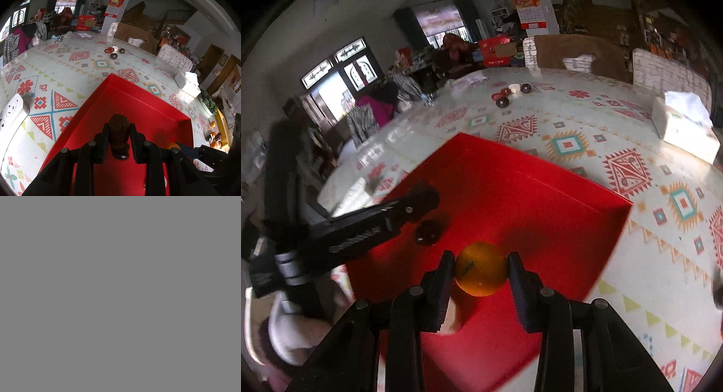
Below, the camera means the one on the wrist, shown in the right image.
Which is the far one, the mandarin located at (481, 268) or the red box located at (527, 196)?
The red box is the more distant one.
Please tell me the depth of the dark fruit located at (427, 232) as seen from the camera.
I'd estimate 17.6 cm.
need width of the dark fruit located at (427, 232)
Looks like 2.9 cm.
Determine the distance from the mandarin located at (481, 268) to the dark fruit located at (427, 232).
It comes to 9.3 cm.
